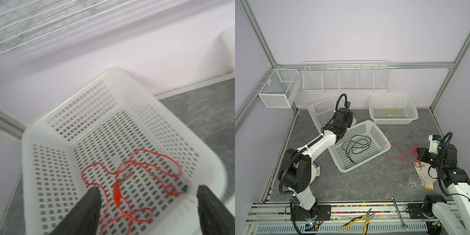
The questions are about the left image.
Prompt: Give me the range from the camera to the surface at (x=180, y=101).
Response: 363 mm, roughly.

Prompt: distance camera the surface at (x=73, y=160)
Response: The surface at (x=73, y=160) sits about 404 mm away.

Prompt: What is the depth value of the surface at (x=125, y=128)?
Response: That's 385 mm.

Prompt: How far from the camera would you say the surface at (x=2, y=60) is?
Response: Somewhere near 383 mm.

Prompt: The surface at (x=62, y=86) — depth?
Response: 431 mm or so.

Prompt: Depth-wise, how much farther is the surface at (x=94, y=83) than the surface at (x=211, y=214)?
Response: My estimate is 321 mm.

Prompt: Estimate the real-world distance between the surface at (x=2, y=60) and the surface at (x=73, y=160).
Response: It comes to 266 mm.

